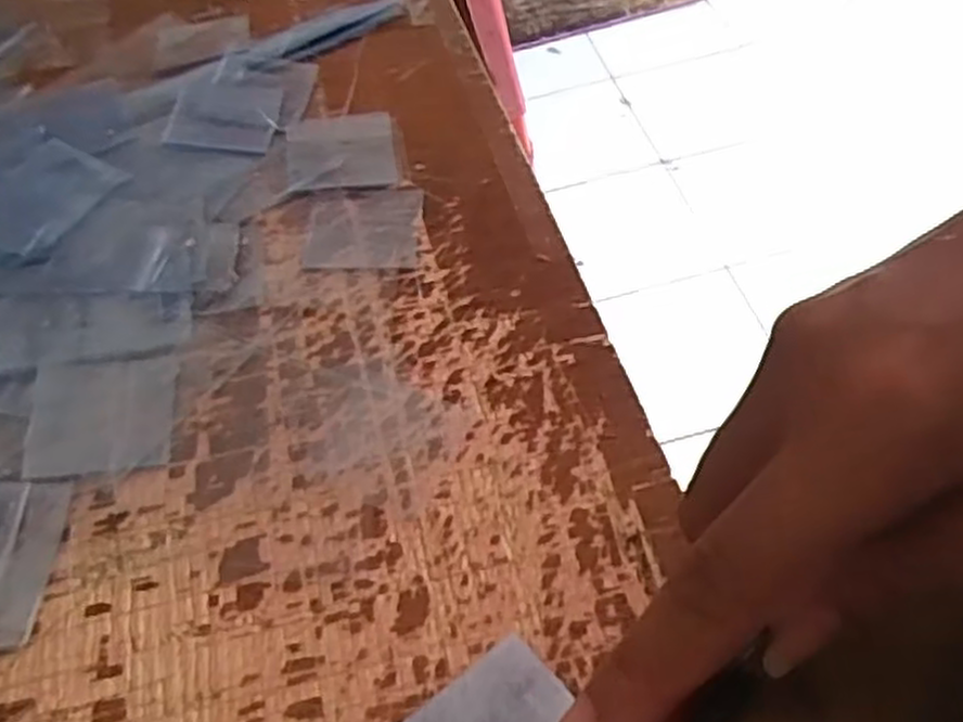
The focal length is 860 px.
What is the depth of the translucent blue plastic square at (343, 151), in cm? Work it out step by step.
Endpoints: (286, 151), (395, 151)
Real span ≈ 4.8 cm
Span in the image = 395 - 286 = 109 px
Distance = focal length × real span / span in the image = 860 × 4.8 / 109 = 37.9 cm
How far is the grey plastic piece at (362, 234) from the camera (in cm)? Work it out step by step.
Endpoints: (308, 227), (418, 227)
Real span ≈ 4.5 cm
Span in the image = 418 - 308 = 110 px
Distance = focal length × real span / span in the image = 860 × 4.5 / 110 = 35.2 cm
